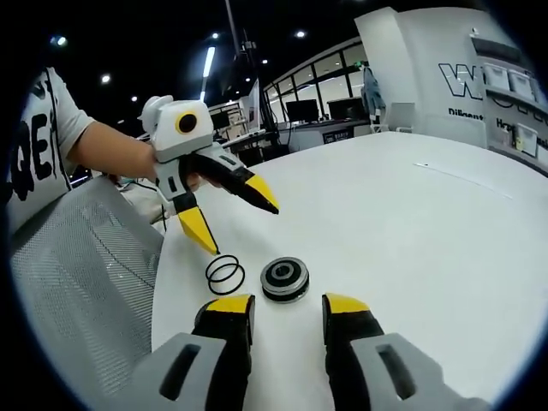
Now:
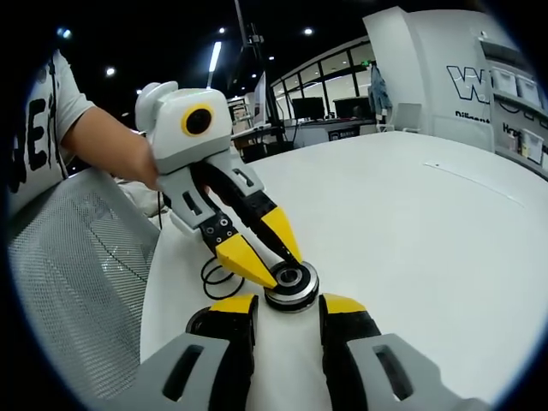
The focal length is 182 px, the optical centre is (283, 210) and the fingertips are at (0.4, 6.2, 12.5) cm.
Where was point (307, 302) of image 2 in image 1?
[299, 292]
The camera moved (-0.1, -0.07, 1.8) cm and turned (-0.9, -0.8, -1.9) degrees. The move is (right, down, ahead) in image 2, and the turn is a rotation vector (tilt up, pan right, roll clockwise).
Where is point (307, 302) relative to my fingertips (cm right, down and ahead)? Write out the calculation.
Same point in image 1: (299, 292)
Lens distortion: too large to triangulate
Depth ≈ 11.9 cm
Right of the camera ≈ 1.8 cm
Down from the camera ≈ 6.7 cm
From the fingertips = (right, down, depth) - fingertips = (1.8, 6.7, 11.9) - (0.4, 6.2, 12.5) = (1.4, 0.5, -0.6) cm
Between the fingers? yes
